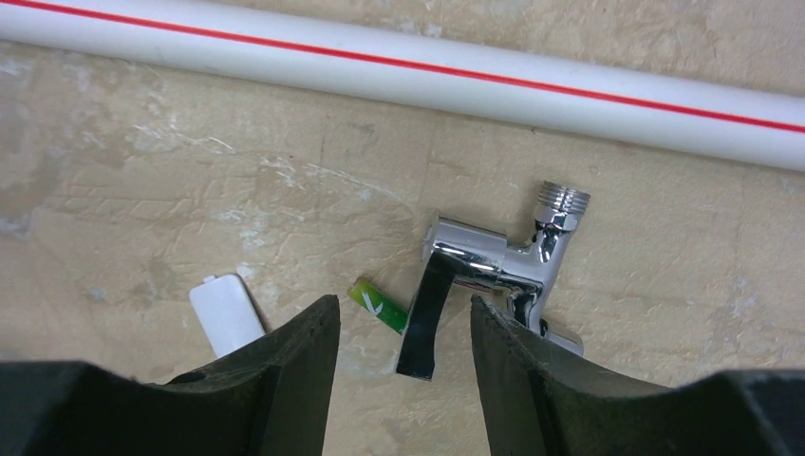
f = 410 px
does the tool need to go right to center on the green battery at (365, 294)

no

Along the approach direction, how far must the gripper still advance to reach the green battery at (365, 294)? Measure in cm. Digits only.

2.5

